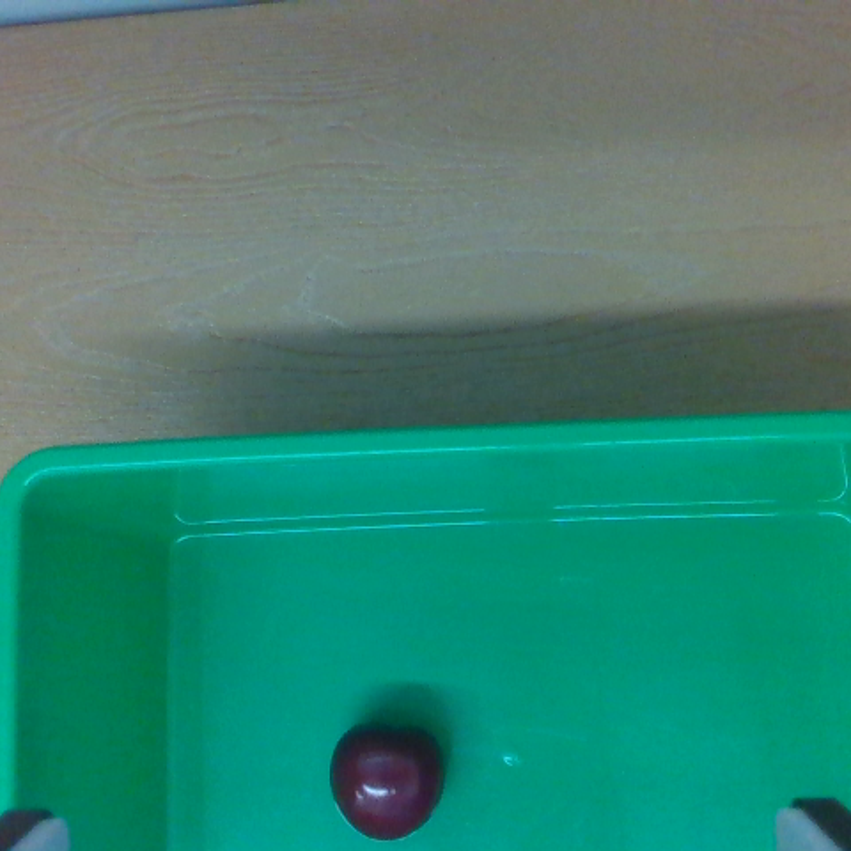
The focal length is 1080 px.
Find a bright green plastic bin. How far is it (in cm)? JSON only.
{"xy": [85, 515], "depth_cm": 45.4}
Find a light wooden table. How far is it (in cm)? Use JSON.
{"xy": [387, 195], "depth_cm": 54.7}
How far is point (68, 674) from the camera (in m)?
0.441
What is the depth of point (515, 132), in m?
0.545
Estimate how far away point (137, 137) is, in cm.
56.1
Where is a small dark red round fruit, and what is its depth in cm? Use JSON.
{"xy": [385, 780], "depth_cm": 46.0}
